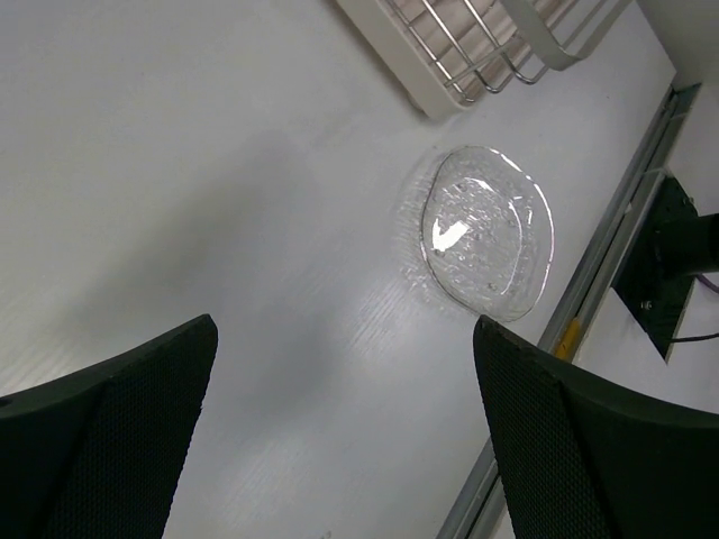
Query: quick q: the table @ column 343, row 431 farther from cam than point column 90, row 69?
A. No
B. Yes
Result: B
